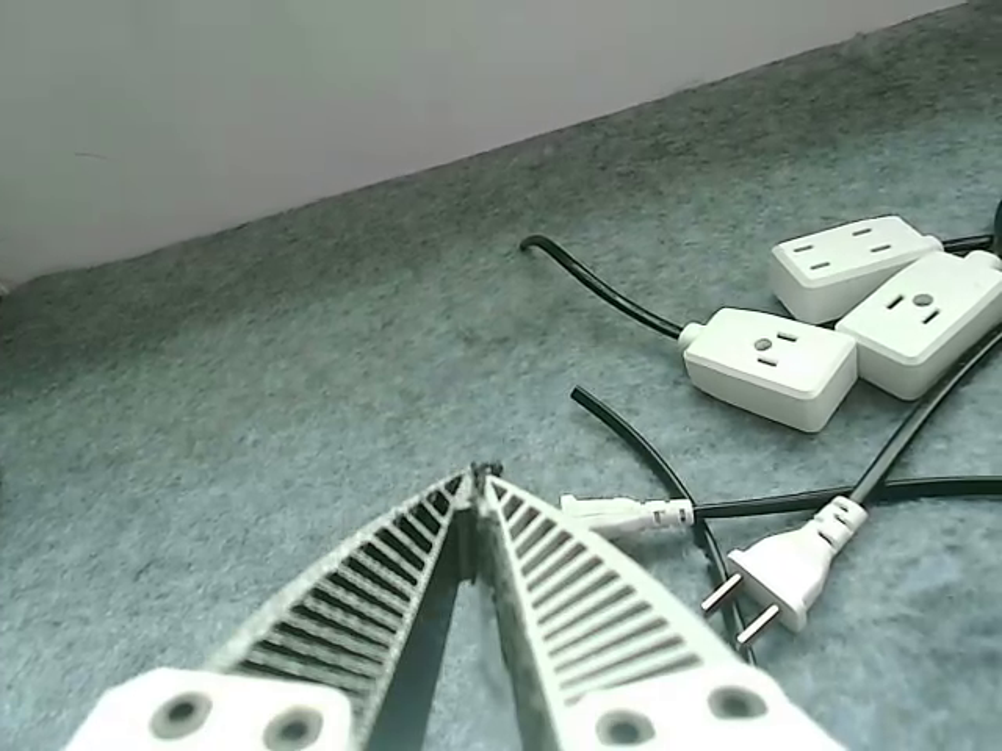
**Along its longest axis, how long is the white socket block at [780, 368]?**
5.6 cm.

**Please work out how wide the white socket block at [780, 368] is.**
3.3 cm.

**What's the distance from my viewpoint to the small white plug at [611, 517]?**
20.9 cm.

